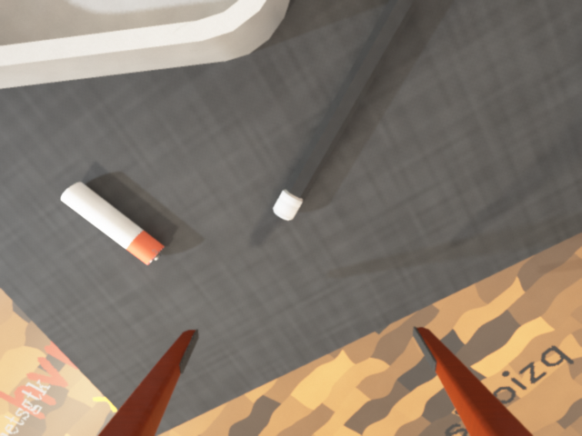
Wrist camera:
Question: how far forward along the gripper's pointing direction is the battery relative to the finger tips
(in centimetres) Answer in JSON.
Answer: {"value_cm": 2}

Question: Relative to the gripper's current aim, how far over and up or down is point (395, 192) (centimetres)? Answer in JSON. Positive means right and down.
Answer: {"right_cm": 4, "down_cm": -5}

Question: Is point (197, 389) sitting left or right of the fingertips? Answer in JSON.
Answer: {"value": "left"}

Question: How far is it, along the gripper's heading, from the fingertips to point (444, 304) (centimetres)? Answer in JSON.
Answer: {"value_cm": 3}

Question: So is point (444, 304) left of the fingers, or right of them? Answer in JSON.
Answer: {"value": "right"}

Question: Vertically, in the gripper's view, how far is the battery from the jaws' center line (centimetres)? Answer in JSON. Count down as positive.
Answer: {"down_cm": -4}

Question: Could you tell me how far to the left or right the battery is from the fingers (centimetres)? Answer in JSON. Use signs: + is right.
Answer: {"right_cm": -8}

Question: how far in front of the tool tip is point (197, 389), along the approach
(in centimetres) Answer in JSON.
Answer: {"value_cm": 3}

